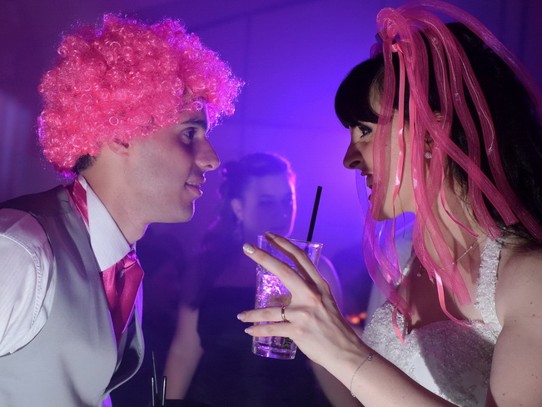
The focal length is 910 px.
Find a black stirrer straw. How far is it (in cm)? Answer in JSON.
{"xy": [315, 213], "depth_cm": 103.7}
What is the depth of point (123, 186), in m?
1.147
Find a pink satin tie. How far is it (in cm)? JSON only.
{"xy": [116, 273], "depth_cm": 113.4}
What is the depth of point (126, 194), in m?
1.145
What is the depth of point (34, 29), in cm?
152.0
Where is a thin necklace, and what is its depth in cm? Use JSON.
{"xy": [454, 261], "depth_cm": 108.7}
